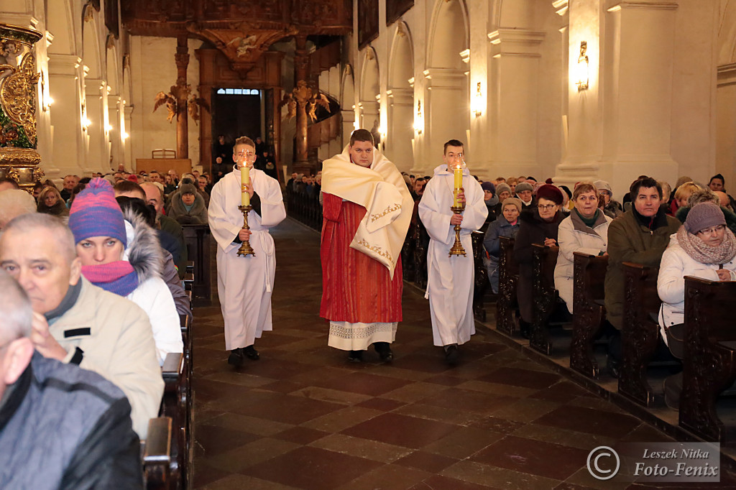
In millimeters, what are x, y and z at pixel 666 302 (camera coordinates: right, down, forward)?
(1751, 335, 4527)

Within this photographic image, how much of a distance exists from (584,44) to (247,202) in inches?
239

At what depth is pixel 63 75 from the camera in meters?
16.4

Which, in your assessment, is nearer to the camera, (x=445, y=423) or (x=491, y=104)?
(x=445, y=423)

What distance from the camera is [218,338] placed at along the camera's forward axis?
7086 mm

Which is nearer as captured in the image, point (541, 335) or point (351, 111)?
point (541, 335)

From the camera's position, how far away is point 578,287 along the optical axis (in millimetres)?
5547

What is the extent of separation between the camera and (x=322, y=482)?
148 inches

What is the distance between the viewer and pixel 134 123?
97.9ft

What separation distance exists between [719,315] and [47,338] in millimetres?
3462

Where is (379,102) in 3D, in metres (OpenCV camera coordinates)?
(0.33, -4.25, 23.00)

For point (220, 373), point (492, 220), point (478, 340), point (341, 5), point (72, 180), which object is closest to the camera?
point (220, 373)

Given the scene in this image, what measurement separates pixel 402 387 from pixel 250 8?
76.9 ft

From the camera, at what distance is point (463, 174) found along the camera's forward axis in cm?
655

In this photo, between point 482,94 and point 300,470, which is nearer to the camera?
point 300,470

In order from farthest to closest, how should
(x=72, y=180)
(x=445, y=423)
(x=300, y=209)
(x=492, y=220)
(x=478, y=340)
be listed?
(x=300, y=209) → (x=72, y=180) → (x=492, y=220) → (x=478, y=340) → (x=445, y=423)

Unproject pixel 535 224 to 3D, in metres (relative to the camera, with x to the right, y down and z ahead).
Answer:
(1.41, -0.17, 6.50)

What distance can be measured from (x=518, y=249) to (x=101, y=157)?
16.4 meters

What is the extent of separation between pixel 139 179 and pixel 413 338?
8457 millimetres

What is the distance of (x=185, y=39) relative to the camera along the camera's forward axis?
89.5ft

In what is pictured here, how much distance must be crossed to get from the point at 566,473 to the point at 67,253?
2.71 metres

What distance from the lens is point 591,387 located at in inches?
208

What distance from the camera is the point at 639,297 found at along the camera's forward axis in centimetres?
480
